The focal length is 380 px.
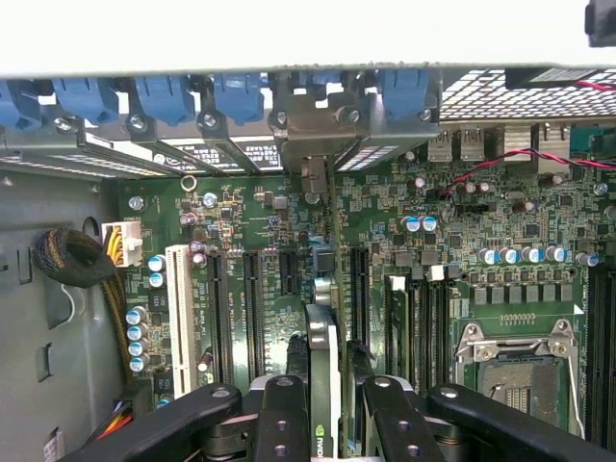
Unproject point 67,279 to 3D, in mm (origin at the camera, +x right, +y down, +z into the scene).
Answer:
(-100, 18, 156)

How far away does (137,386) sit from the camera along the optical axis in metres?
0.21

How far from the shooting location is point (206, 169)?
199 millimetres

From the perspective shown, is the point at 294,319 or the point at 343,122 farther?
the point at 294,319

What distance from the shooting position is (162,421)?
8.7cm

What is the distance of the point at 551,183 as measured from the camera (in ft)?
0.71

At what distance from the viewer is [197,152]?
14.4 cm

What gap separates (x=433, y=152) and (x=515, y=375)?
0.14 m

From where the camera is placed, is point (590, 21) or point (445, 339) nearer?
point (590, 21)

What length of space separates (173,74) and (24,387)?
0.491 feet

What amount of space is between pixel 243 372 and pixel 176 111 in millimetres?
169

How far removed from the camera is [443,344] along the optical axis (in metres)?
0.22

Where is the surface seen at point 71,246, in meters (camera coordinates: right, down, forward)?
(-0.103, 0.005, 0.165)

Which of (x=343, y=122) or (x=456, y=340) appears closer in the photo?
(x=343, y=122)

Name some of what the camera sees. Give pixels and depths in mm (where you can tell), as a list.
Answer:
- thin wire (500, 159)
- clips (163, 97): 93 mm
- gpu (322, 356)
- board (269, 226): 218 mm

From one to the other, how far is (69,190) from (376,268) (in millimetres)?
165

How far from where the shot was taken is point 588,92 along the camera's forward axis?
139 millimetres

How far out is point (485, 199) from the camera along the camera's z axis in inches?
8.63
